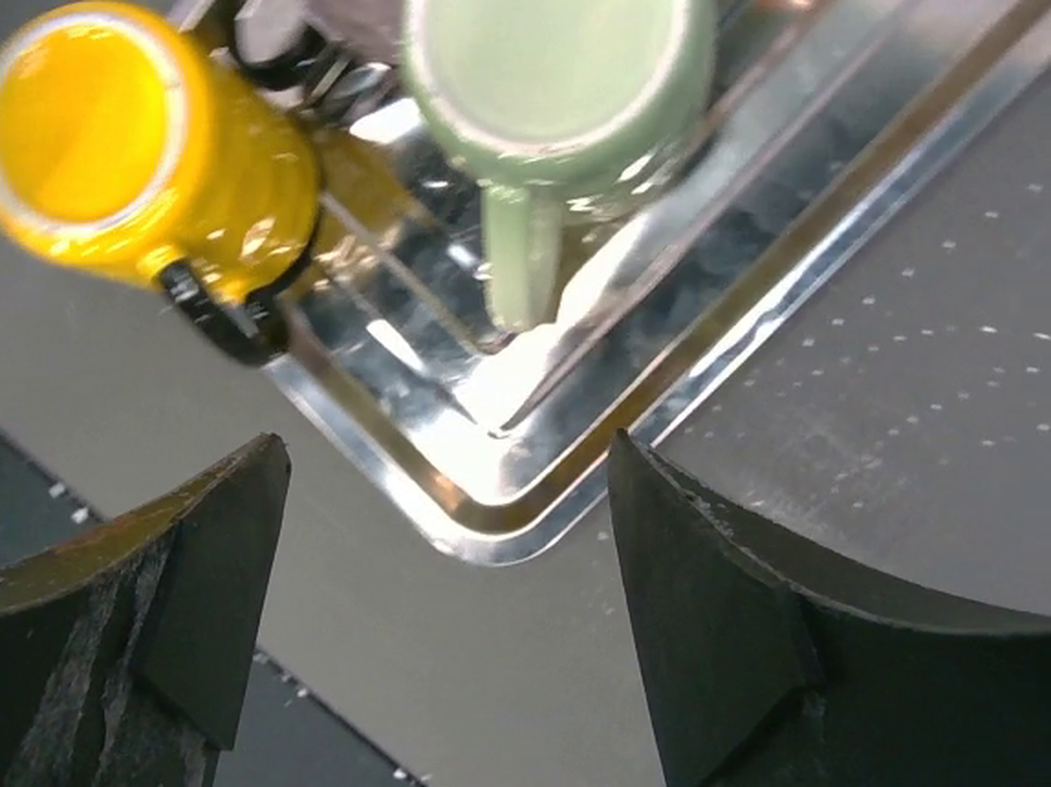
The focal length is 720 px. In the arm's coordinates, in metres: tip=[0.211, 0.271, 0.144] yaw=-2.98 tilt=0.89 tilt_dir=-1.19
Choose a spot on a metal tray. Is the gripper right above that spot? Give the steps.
Metal tray: pixel (881, 32)
Going straight down, the gripper lands at: (540, 404)
Offset right in the image ≈ 0.115 m
Offset up in the image ≈ 0.129 m
Image right, in the arm's axes = (cos(yaw), sin(yaw)) = (cos(-2.98), sin(-2.98)) = (-0.987, -0.161)
Image up, in the arm's axes = (-sin(yaw), cos(yaw)) = (0.161, -0.987)
Move = offset right × image right + offset up × image up = 0.115 × (-0.987, -0.161) + 0.129 × (0.161, -0.987) = (-0.093, -0.146) m
Target = tip + move = (0.211, 0.271) + (-0.093, -0.146) = (0.118, 0.125) m
Length of the move = √((-0.093)² + (-0.146)²) = 0.173 m
Lined up (within 0.02 m)? 0.173 ≥ 0.02, so no
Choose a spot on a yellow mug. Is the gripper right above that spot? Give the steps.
Yellow mug: pixel (129, 160)
Going straight down, the gripper lands at: (540, 404)
Offset right in the image ≈ -0.109 m
Offset up in the image ≈ 0.077 m
Image right, in the arm's axes = (cos(yaw), sin(yaw)) = (cos(-2.98), sin(-2.98)) = (-0.987, -0.161)
Image up, in the arm's axes = (-sin(yaw), cos(yaw)) = (0.161, -0.987)
Move = offset right × image right + offset up × image up = -0.109 × (-0.987, -0.161) + 0.077 × (0.161, -0.987) = (0.120, -0.058) m
Target = tip + move = (0.211, 0.271) + (0.120, -0.058) = (0.331, 0.213) m
Length of the move = √(0.120² + (-0.058)²) = 0.133 m
Lined up (within 0.02 m)? 0.133 ≥ 0.02, so no
